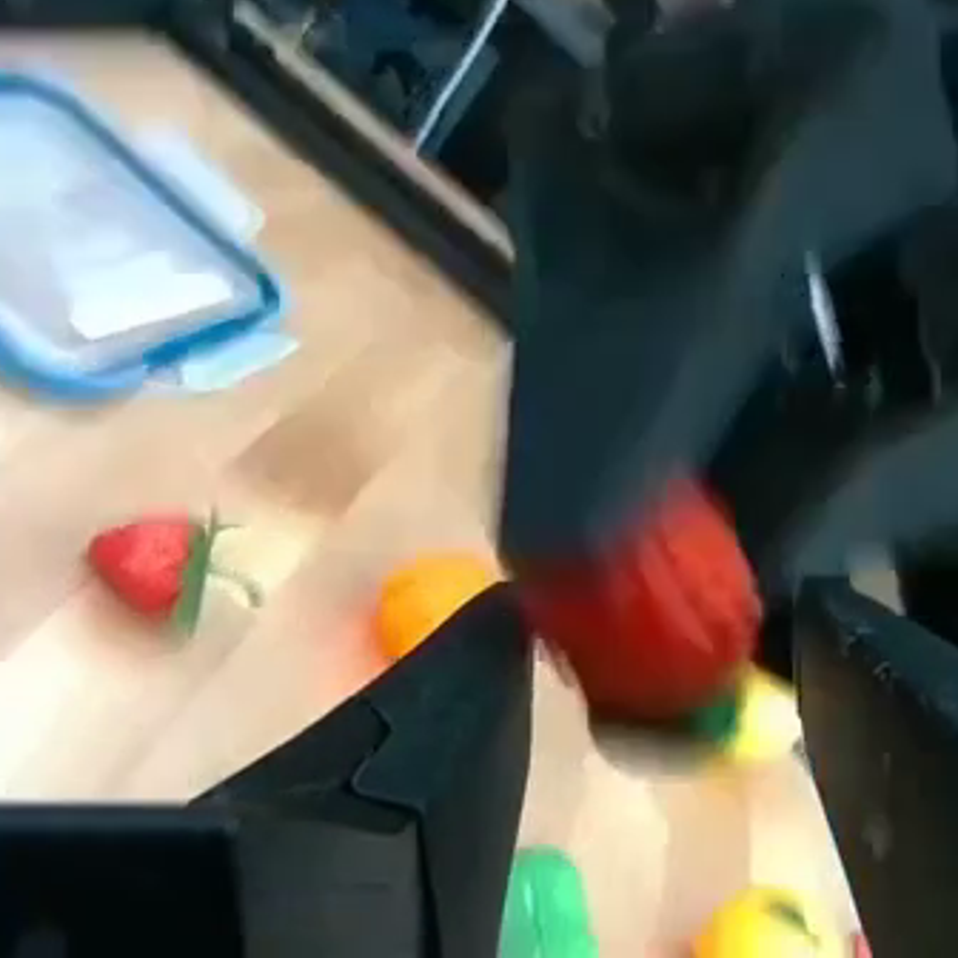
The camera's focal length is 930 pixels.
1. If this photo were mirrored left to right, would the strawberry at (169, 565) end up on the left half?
no
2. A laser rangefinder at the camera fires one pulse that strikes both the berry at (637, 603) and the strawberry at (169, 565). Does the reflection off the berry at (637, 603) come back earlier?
yes
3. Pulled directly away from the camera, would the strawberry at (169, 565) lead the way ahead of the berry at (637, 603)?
yes
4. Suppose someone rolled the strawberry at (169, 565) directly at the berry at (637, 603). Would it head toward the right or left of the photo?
right
